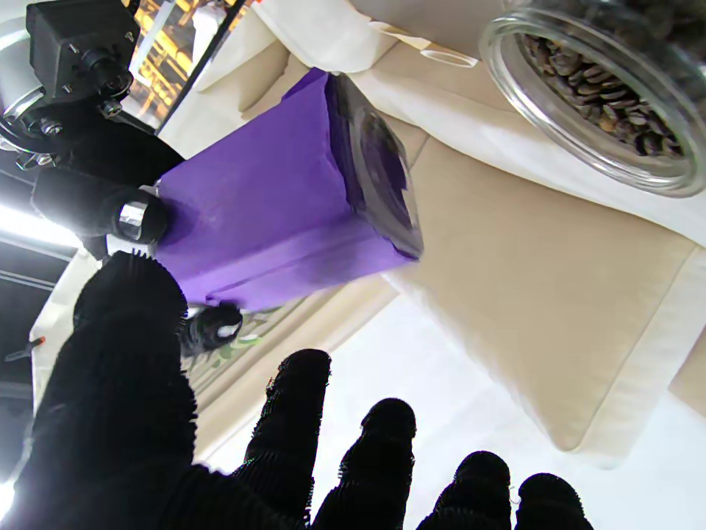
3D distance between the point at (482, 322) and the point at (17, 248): 364.8 cm
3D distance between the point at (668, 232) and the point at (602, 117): 27.2 cm
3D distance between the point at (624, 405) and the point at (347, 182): 33.0 cm
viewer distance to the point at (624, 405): 33.0 cm
